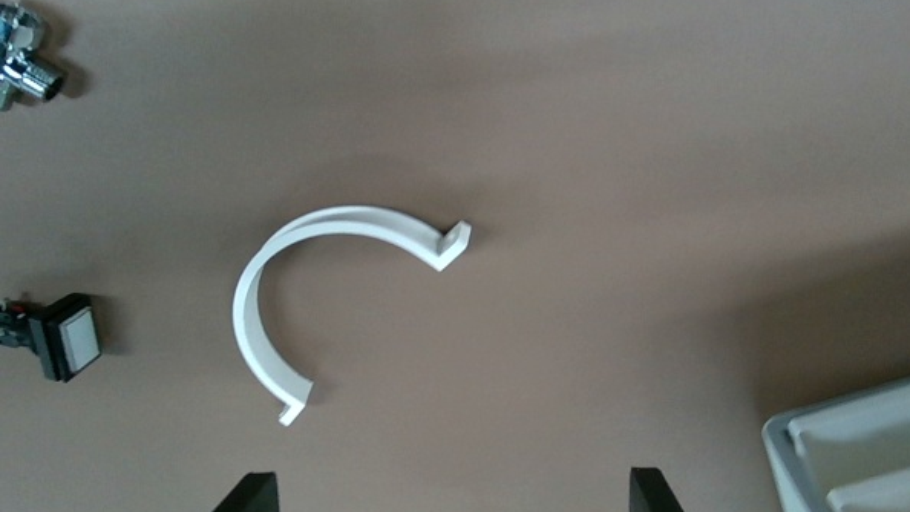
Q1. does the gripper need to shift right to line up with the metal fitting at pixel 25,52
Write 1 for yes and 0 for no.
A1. 0

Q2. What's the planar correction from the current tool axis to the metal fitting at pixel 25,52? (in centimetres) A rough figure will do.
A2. 24 centimetres to the left, 16 centimetres up.

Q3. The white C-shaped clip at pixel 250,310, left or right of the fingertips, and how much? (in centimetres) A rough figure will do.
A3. 15 centimetres to the left.

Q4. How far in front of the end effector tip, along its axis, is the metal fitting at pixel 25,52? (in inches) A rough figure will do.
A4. 6 inches.

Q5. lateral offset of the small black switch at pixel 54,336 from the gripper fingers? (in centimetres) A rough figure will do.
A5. 27 centimetres to the left.

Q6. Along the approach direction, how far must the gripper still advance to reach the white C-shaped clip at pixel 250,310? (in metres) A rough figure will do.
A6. 0.23 metres.

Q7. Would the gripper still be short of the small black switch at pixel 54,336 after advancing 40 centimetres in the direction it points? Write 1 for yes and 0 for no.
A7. 0

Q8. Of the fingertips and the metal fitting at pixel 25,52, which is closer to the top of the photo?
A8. The metal fitting at pixel 25,52.

